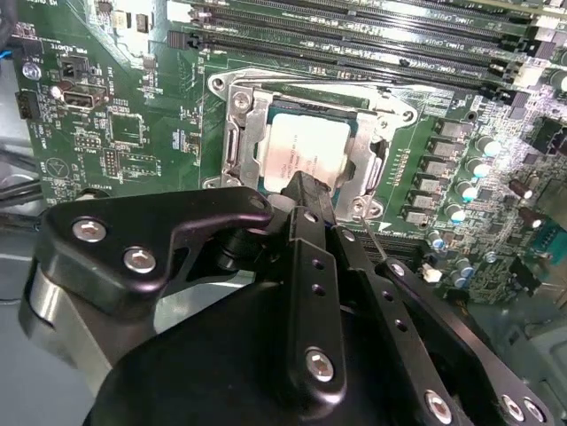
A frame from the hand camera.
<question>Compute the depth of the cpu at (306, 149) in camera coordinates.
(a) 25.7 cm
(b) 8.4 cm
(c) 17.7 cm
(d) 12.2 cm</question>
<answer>c</answer>
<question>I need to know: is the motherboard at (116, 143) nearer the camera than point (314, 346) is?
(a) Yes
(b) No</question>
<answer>b</answer>
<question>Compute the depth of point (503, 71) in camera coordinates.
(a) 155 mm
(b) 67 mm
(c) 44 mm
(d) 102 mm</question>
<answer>a</answer>
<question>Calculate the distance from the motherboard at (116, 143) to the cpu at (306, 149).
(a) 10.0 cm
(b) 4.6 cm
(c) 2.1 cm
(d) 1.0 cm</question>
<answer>a</answer>
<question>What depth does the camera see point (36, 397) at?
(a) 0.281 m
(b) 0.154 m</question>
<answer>b</answer>
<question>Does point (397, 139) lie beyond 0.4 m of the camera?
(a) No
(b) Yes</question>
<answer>a</answer>
